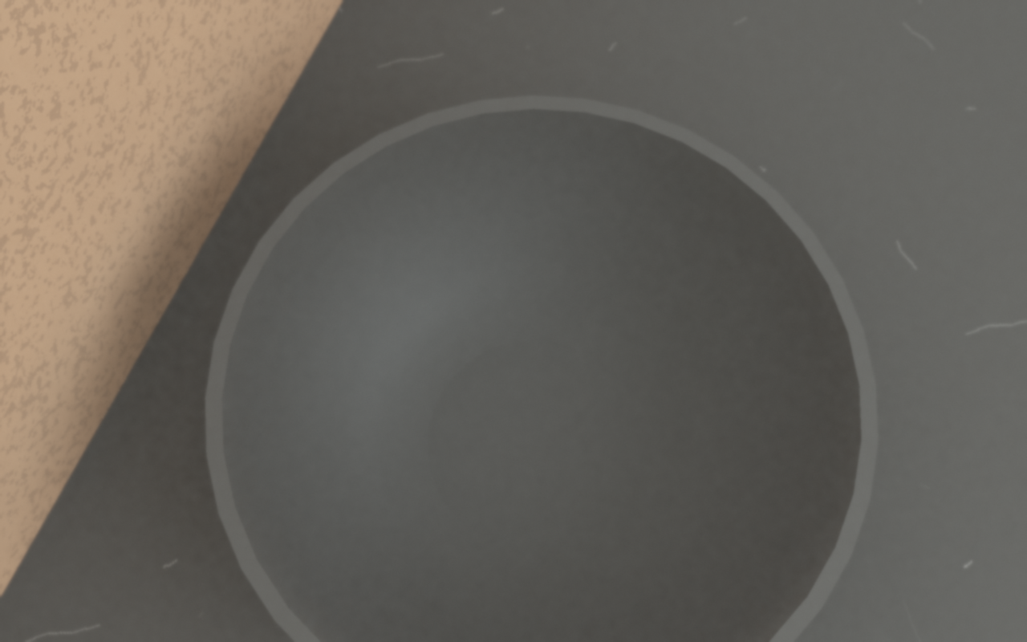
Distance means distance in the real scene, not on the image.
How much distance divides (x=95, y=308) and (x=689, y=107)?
0.145 metres

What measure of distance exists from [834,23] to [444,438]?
0.473 feet

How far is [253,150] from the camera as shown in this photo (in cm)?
26.7

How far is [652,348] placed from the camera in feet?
0.813

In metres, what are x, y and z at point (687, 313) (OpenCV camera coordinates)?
(0.038, -0.002, 0.243)

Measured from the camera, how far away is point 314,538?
218 millimetres

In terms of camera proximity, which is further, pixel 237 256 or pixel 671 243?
pixel 237 256

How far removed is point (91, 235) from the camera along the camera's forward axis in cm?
21.1

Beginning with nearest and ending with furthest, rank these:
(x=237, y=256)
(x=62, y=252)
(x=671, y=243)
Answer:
(x=62, y=252)
(x=671, y=243)
(x=237, y=256)

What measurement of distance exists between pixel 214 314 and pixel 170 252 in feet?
0.059

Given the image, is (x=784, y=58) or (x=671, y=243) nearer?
(x=671, y=243)

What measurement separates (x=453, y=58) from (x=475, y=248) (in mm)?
58

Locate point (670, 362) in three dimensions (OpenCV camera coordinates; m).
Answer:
(0.034, 0.009, 0.246)

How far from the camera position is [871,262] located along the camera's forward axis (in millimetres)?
261

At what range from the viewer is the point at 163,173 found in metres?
0.228

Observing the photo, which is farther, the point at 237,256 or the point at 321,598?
the point at 237,256

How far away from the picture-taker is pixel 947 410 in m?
0.250

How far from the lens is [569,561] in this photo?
0.234 metres

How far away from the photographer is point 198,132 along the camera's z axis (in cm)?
23.6

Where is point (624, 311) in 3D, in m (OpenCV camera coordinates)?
(0.025, -0.002, 0.249)

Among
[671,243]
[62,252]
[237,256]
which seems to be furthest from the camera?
[237,256]

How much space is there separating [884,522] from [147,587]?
0.518 ft

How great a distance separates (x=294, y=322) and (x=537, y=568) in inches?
2.82
